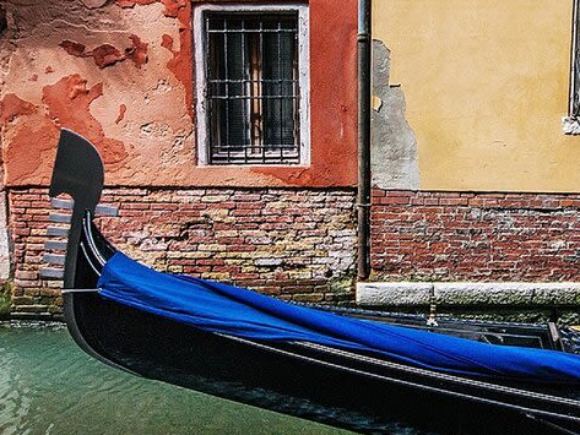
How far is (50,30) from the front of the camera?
4.52 meters

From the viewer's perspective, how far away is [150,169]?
463 centimetres

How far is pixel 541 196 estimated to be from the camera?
4626mm

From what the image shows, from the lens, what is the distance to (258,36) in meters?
4.69

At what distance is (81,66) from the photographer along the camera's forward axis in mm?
4548

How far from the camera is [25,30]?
4.53 m

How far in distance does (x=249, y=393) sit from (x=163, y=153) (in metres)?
2.47

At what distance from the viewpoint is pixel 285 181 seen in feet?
15.2

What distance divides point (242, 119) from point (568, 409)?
3060 millimetres

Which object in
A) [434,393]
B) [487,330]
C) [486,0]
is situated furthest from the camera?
[486,0]

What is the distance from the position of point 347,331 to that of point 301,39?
272 cm

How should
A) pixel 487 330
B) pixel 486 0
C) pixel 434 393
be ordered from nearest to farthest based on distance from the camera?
pixel 434 393 < pixel 487 330 < pixel 486 0

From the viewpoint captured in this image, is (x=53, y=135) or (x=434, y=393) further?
(x=53, y=135)

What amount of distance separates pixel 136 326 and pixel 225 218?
7.28 ft

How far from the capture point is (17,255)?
185 inches

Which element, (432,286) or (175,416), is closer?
(175,416)

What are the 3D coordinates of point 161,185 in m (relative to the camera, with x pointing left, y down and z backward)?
(0.84, -0.21, -4.65)

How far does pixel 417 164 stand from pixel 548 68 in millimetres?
1002

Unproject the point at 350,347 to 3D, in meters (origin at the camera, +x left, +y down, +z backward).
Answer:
(-0.20, 0.43, -2.35)

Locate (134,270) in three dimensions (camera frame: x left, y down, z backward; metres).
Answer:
(0.55, 0.19, -2.49)

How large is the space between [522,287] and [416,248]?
720 millimetres

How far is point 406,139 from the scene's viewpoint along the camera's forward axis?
4.62 m

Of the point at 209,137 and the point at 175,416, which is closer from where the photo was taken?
the point at 175,416
